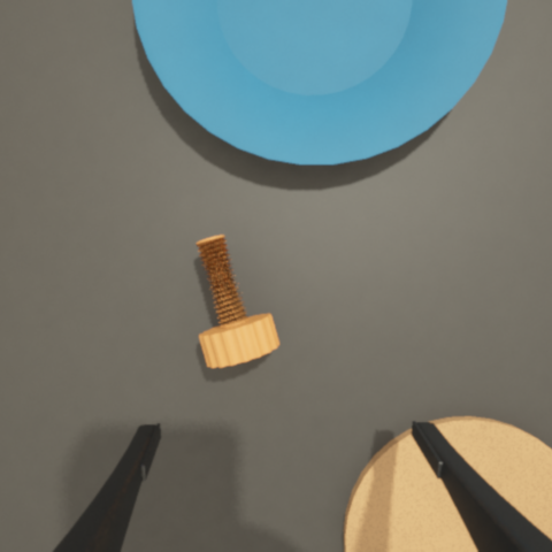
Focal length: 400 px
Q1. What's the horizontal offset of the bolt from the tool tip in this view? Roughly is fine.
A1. left: 2 centimeters

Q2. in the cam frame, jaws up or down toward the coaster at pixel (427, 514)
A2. down

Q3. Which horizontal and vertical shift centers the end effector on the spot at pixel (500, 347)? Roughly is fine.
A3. right: 9 centimeters / up: 2 centimeters

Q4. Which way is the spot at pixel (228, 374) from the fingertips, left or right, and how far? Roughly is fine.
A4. left: 2 centimeters

